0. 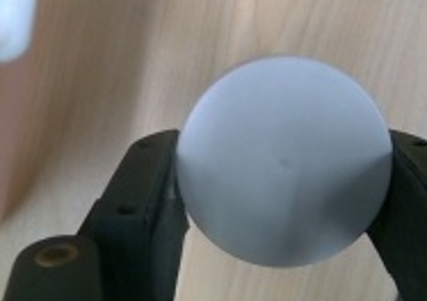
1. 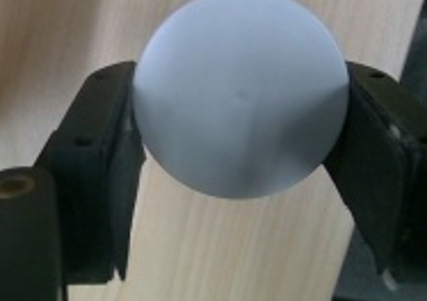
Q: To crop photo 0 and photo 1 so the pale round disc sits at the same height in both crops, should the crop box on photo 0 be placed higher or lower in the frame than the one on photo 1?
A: lower
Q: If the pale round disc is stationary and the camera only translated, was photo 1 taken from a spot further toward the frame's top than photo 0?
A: no
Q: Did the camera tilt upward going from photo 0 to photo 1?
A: no
